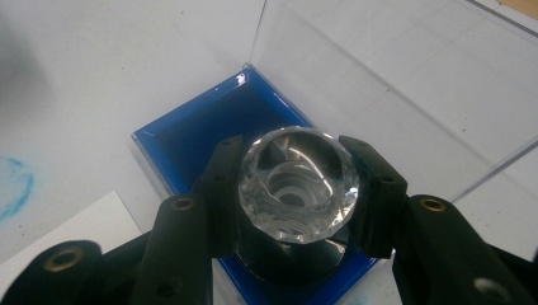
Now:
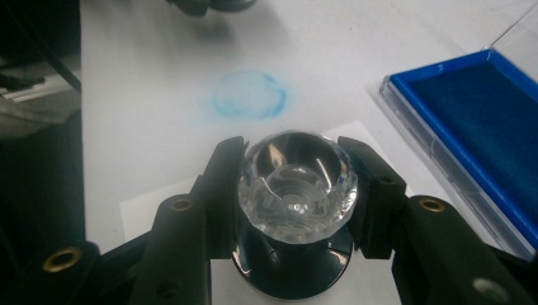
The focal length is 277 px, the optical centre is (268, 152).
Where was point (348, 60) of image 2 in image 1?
[114, 112]
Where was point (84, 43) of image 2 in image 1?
out of view
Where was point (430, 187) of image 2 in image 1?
hidden
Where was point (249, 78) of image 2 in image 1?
out of view
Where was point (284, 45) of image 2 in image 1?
[42, 110]
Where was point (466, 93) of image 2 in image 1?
[216, 131]
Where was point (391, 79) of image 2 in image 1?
[138, 134]
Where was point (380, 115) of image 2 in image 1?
[139, 175]
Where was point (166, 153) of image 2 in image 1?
out of view
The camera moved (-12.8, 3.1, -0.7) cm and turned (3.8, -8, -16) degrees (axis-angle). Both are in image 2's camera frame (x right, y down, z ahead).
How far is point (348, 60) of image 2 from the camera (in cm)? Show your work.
Match in image 1: (114, 112)
Lens distortion: small
Without the rotation = (114, 112) rotated by (-3.8, 8, 16) degrees = (175, 99)
Shift in x = 175 - 348 = -173 px
Pixels from centre = 175 - 268 = -93 px
Depth = (focal length * move right - pixels from centre * move ahead) / shift = (277 * (-12.8) - (-93) * (-0.7)) / (-173) = (-3545.6 - 65.1) / (-173) = -3610.7 / (-173) = 20.9 cm
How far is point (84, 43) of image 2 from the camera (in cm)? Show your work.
Match in image 1: out of view, so can't triangulate
Depth ~ 21.4 cm
